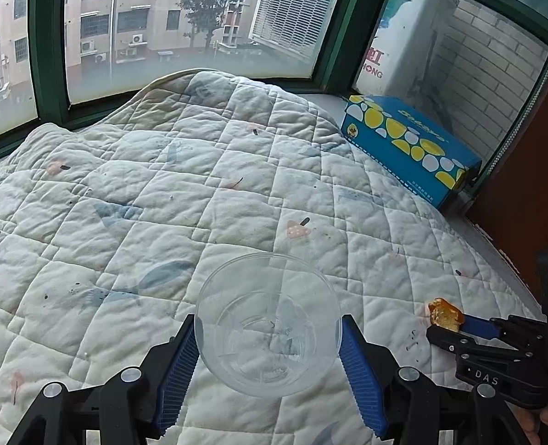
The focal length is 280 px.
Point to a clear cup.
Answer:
(268, 325)

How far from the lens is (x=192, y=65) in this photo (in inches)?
18.33

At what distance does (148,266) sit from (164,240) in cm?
3.1

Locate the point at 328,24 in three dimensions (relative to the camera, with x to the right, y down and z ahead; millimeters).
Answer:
(133, -484, 552)

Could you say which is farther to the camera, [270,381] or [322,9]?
[322,9]

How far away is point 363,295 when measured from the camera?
249 mm

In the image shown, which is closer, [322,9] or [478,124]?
[322,9]

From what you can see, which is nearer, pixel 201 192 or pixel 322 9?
pixel 201 192

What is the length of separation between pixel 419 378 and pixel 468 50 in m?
1.212

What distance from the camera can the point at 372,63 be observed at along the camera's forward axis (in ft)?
2.600

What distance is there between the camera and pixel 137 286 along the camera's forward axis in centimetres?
20.6

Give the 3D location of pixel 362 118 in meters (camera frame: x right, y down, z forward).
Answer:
(0.145, -0.174, 0.427)

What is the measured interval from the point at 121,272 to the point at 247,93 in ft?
1.158

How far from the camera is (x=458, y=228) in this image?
1.256 feet

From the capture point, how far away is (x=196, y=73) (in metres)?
0.420

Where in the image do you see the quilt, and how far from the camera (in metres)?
(131, 213), 0.256 metres

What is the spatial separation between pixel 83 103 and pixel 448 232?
0.613 meters

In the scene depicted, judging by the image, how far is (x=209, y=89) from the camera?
0.419 m

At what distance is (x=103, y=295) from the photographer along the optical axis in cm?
19.1
